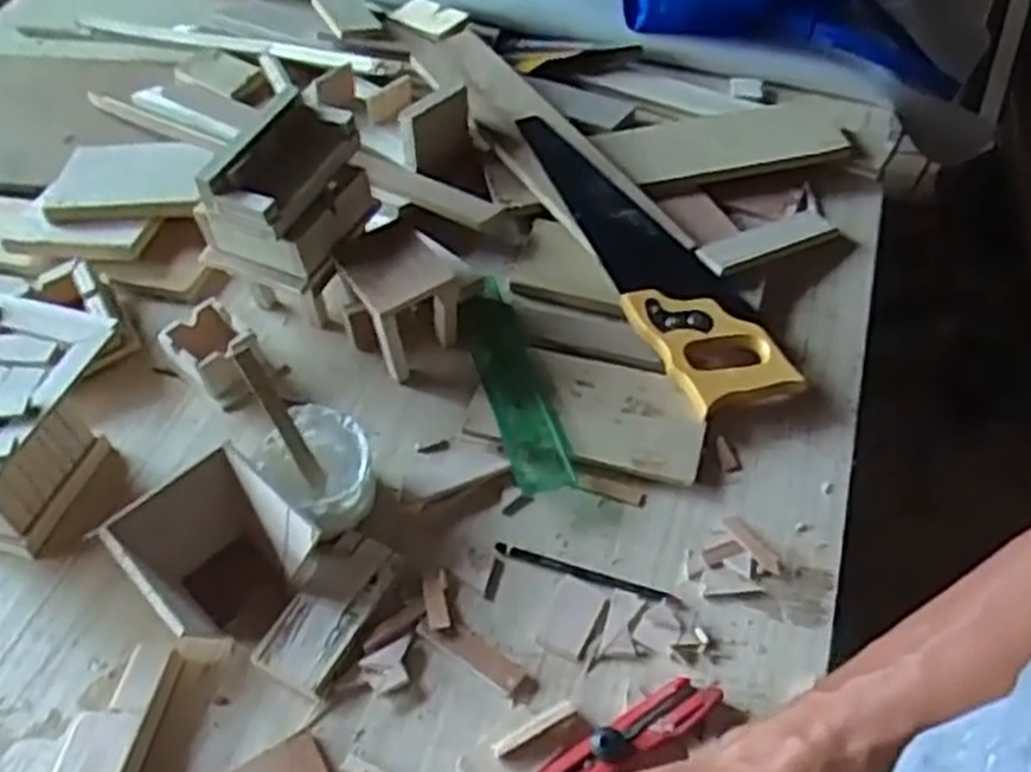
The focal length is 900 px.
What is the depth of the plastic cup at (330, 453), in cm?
70.0
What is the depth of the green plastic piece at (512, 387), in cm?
78.6
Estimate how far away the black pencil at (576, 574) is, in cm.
67.0
